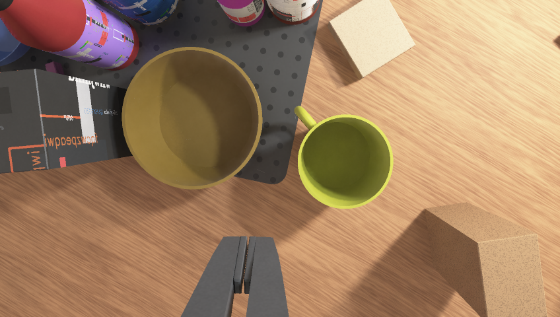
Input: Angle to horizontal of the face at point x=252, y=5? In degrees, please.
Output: About 90 degrees
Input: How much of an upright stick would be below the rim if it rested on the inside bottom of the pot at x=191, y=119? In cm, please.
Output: About 6.3 cm
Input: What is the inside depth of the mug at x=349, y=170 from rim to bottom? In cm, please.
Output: About 9.5 cm
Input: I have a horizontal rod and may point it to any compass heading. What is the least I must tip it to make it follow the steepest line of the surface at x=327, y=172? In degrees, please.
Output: About 0 degrees
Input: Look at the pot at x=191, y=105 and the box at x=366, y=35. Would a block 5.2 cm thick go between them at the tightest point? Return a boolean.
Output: True
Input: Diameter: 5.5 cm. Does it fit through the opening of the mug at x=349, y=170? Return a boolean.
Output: True
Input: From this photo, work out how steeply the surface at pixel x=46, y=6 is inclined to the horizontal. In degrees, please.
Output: About 64 degrees
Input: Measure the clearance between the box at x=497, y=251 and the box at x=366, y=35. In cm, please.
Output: About 17.4 cm
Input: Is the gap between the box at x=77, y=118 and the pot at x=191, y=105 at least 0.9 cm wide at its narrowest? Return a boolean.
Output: True
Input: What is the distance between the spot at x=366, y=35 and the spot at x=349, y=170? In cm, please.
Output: About 15.8 cm
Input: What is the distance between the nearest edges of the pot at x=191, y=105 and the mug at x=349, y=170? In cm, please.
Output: About 3.4 cm
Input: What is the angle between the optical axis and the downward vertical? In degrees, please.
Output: About 5 degrees
